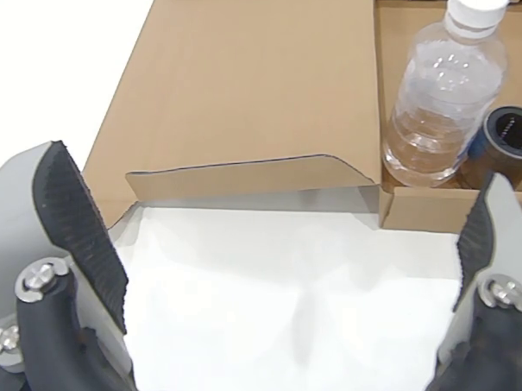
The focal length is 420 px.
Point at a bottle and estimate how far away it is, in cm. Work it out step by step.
Location: (454, 78)
Edges: (406, 68), (496, 95)
Span in pixels = √((496 − 406)² + (95 − 68)²) = 94 px
Physical span ≈ 6.0 cm
Depth = focal length × physical span ÷ span in pixels = 420 × 6.0 ÷ 94 = 26.8 cm
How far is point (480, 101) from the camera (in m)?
0.265
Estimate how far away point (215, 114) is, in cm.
38.4
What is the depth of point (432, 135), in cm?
29.9
